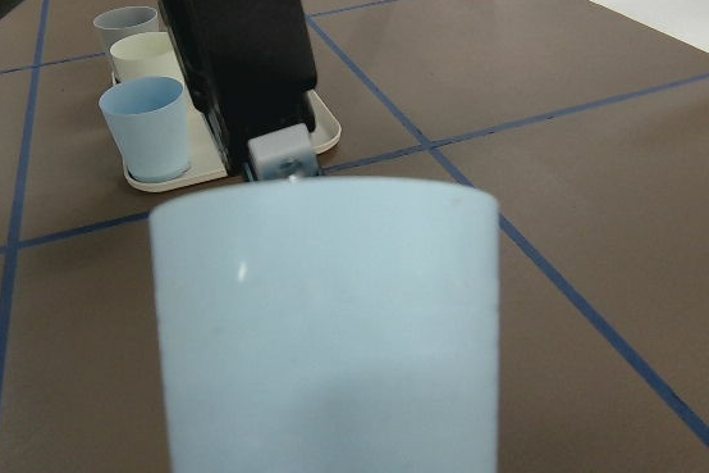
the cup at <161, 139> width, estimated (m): 0.07
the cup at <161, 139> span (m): 0.10
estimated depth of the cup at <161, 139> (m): 0.54
